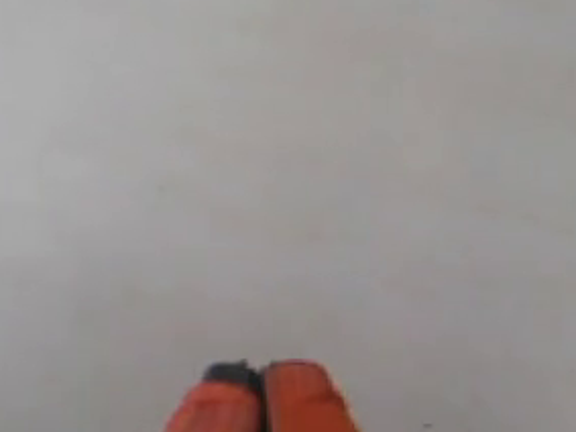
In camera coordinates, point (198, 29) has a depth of 0.37 m.
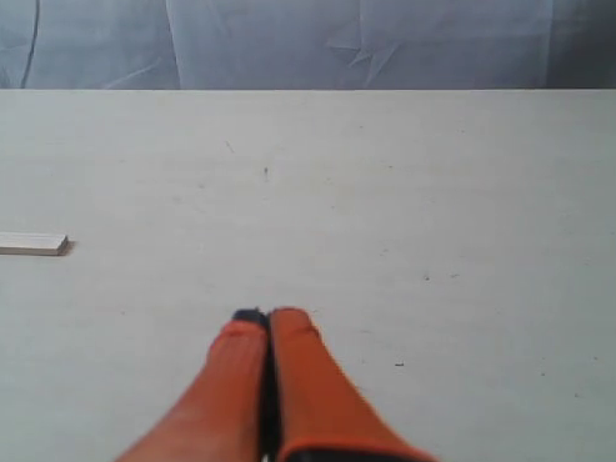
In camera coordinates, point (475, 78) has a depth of 0.77 m.
